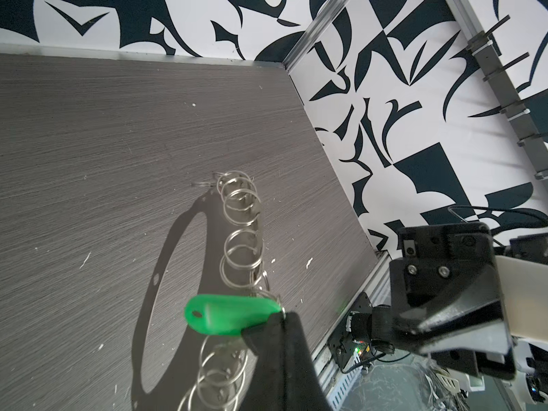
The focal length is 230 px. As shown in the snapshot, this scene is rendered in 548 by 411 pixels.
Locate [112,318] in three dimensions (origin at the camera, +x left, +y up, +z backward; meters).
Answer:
(0.238, -0.155, -0.353)

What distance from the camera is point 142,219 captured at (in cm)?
41.1

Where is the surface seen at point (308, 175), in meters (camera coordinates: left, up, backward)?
(-0.107, 0.088, -0.700)

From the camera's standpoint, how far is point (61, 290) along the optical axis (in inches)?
13.05

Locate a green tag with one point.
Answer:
(229, 314)

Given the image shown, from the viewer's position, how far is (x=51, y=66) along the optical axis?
15.69 inches

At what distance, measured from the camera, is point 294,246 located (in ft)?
1.93

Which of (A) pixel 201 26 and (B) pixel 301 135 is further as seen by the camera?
(B) pixel 301 135

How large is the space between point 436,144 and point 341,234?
34.9cm

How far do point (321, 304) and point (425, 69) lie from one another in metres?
0.63

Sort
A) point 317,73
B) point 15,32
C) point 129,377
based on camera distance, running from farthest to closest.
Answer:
point 317,73, point 15,32, point 129,377

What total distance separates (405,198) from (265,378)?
0.77 metres

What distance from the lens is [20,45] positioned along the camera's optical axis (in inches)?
15.62

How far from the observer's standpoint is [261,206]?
564mm

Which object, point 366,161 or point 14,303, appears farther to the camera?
point 366,161

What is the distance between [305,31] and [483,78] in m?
0.52

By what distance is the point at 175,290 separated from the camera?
0.41 meters

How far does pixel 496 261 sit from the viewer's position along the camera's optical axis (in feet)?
0.50
